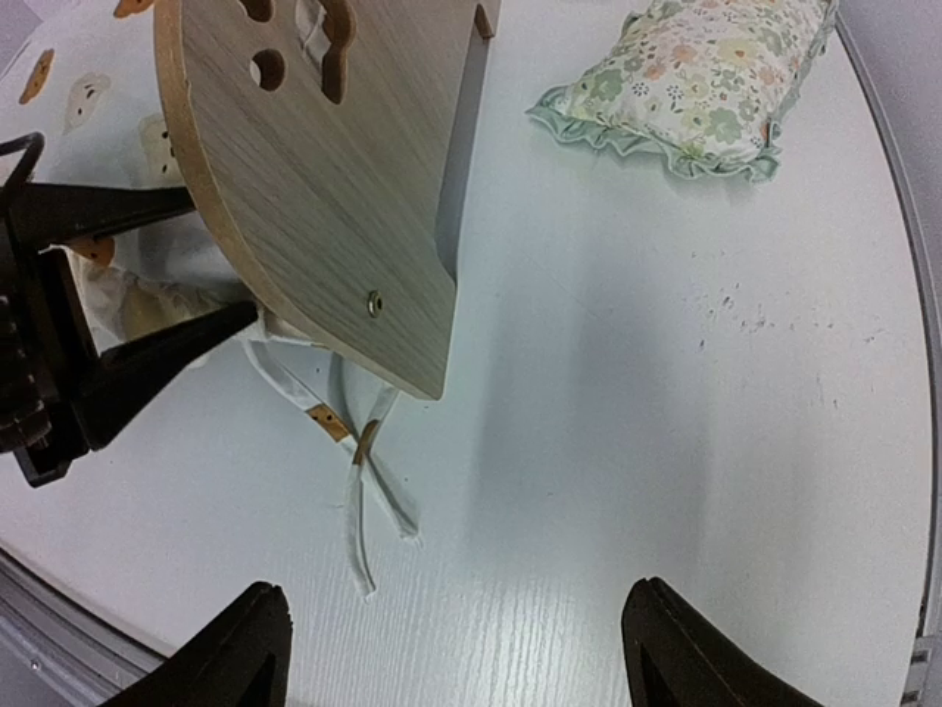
**Suppose a robot drags the pillow seen at column 692, row 74 a little to the right. Relative to the image, is that toward the centre or away from the centre?**
away from the centre

**If the headboard seen at column 317, row 192 swapped spots with whatever lies at the centre of the frame, would the headboard seen at column 317, row 192 head right or left?**
right

**If a grasp were aimed at the exact centre of this view, on which side of the gripper would the headboard seen at column 317, row 192 be, left or right?**
left

